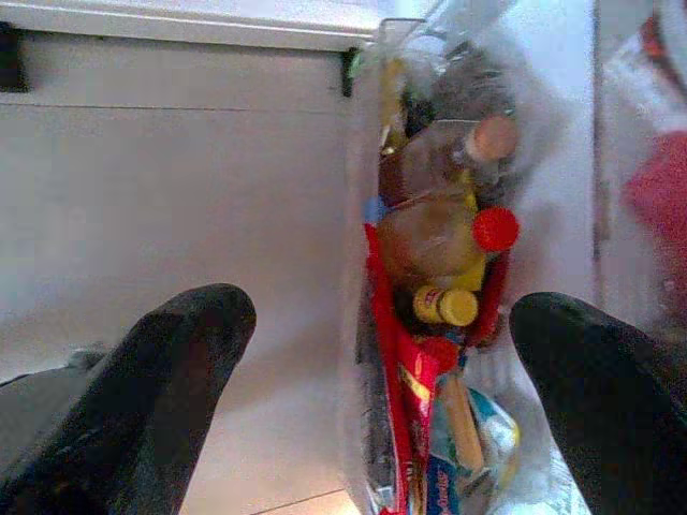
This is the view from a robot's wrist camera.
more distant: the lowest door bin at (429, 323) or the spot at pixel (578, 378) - The lowest door bin at (429, 323).
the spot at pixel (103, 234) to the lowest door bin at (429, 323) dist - 42 centimetres.
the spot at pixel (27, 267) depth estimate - 52 centimetres.
